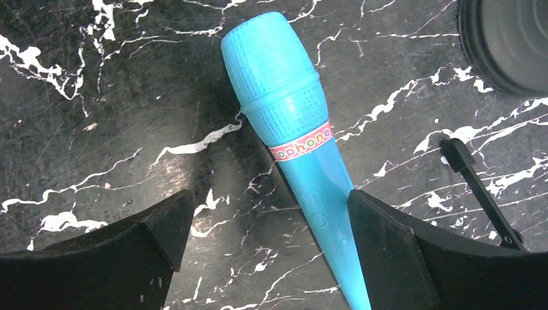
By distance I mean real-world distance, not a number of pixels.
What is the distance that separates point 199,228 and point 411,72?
17.3 cm

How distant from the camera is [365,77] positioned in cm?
18.0

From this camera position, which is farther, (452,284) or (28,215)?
(28,215)

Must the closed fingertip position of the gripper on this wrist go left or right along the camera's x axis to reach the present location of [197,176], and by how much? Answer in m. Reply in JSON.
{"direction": "left", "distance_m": 0.041}

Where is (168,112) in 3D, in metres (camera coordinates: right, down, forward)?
(-0.065, -0.028, 0.171)

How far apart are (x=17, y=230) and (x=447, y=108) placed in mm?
288

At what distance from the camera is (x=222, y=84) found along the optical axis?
6.77 inches

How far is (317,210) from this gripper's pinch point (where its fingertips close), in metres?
0.034

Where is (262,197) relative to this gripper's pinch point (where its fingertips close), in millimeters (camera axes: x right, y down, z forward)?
(0, 8, 35)

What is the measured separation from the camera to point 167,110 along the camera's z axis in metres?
0.171

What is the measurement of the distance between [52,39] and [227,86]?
0.336 feet

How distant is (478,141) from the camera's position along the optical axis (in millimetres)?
194

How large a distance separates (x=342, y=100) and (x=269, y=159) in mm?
61

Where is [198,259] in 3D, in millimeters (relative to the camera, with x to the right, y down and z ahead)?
(-51, 68, 186)

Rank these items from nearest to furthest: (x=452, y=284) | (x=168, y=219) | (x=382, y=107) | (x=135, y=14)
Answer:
(x=452, y=284)
(x=168, y=219)
(x=135, y=14)
(x=382, y=107)

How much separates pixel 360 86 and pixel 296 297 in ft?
0.497

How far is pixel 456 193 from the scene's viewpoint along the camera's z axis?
0.651 feet

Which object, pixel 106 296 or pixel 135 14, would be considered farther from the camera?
pixel 135 14

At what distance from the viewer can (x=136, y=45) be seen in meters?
0.164

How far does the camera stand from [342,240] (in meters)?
0.160

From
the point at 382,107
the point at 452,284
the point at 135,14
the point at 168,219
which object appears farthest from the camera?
the point at 382,107

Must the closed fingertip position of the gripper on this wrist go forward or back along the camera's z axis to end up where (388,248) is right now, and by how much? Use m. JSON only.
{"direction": "back", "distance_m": 0.053}

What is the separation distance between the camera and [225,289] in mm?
192

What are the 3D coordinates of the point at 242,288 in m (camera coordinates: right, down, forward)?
(-0.022, 0.090, 0.193)

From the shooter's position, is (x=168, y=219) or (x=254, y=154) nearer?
(x=168, y=219)

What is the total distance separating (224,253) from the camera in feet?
0.616

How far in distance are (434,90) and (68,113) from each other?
23.1 centimetres
